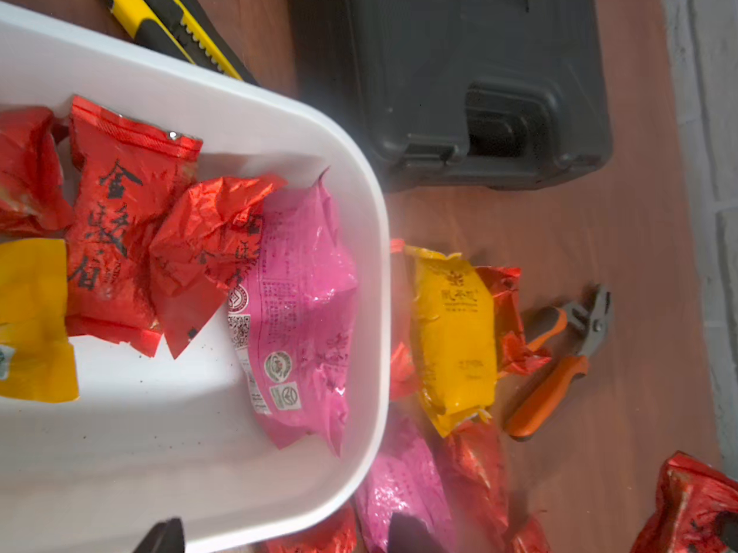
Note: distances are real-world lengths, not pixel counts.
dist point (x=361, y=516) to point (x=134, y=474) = 0.132 meters
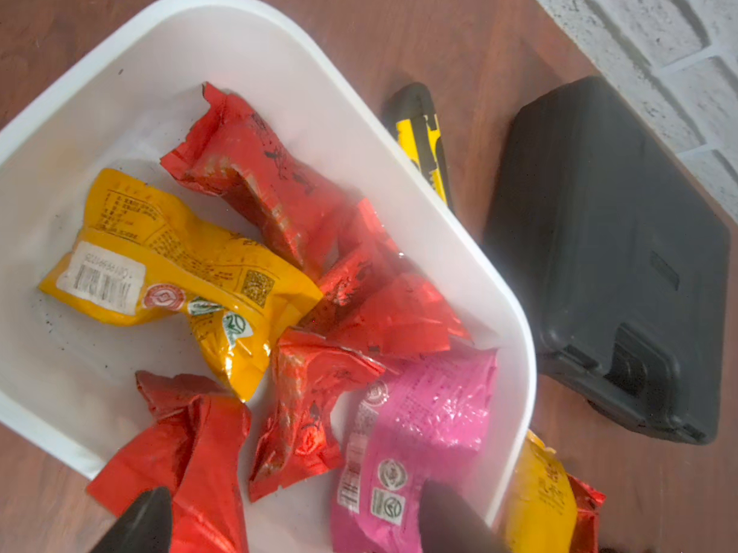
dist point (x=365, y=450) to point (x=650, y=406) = 0.251 meters
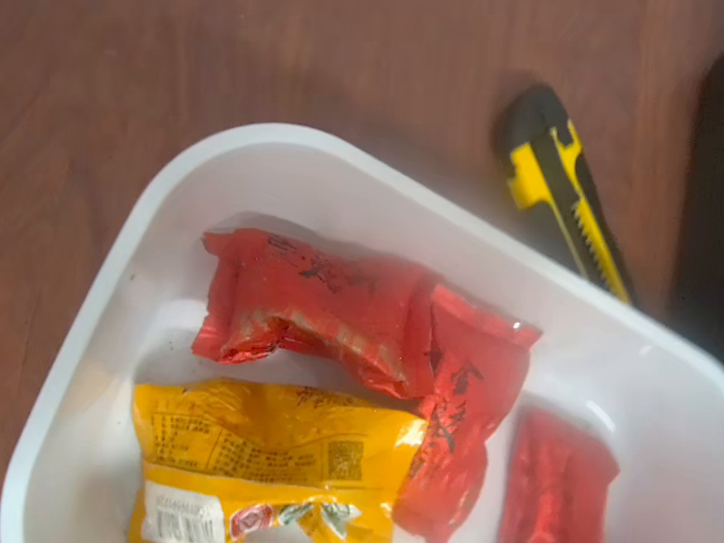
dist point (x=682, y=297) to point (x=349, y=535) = 0.207 meters
